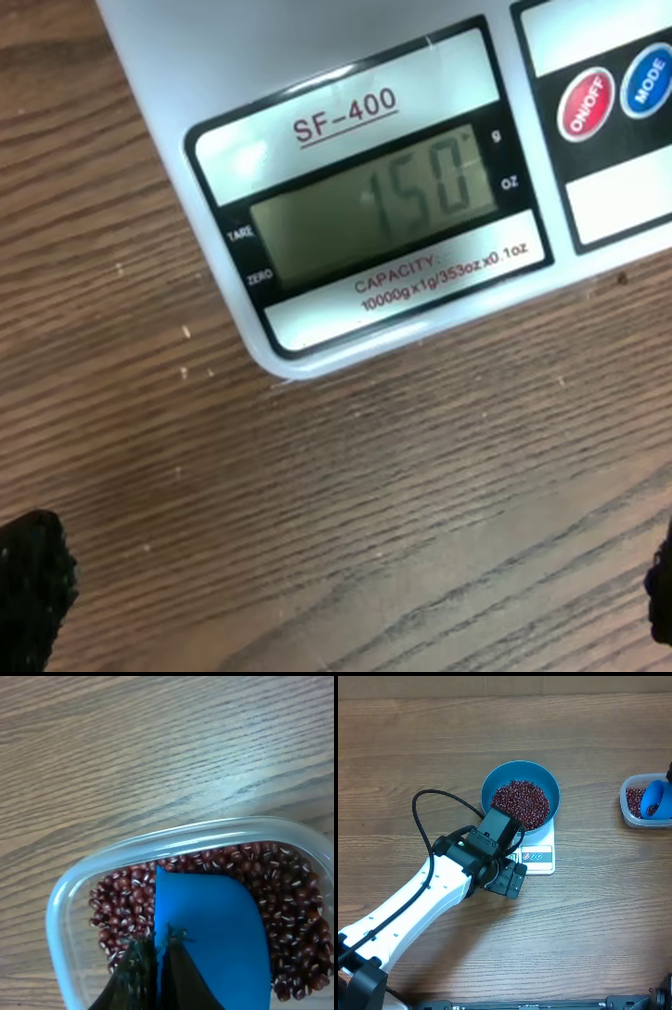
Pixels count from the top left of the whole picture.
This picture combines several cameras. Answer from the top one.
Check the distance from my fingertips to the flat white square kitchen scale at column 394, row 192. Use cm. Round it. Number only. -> 8
